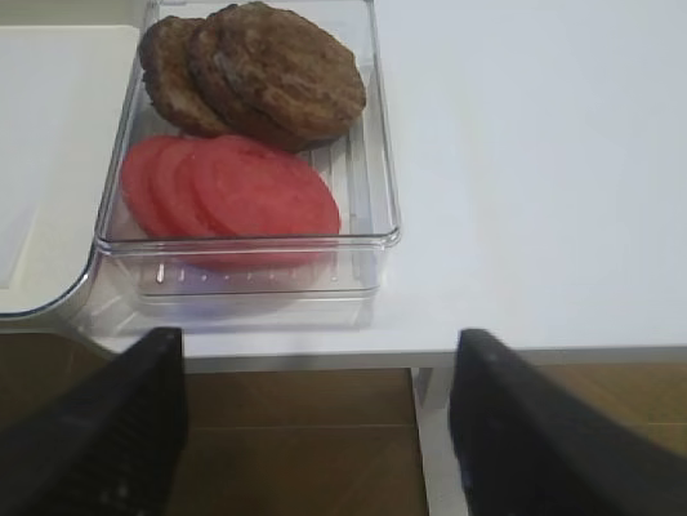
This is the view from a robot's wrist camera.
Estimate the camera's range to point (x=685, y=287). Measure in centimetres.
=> 32.7 centimeters
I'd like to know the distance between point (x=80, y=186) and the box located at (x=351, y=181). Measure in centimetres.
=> 14.9 centimeters
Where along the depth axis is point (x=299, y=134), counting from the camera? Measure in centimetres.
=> 32.8 centimeters
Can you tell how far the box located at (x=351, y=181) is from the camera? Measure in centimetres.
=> 35.5 centimeters
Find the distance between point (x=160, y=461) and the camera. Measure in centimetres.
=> 10.4 centimeters
